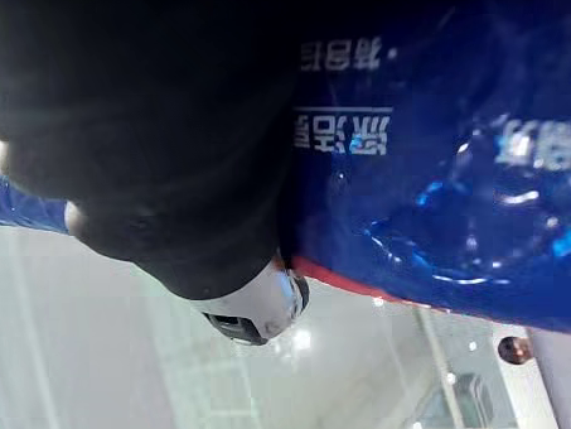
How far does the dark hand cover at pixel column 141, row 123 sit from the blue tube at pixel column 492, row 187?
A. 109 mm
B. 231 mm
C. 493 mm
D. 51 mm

D

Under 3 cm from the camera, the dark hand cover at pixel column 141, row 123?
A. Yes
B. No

B

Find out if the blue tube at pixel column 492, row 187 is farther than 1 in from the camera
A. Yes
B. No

A

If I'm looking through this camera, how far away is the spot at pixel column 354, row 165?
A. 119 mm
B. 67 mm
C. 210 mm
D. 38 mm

B

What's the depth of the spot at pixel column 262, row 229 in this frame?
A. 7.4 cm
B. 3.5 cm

A

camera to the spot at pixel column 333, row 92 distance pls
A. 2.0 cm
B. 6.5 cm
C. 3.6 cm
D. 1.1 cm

B

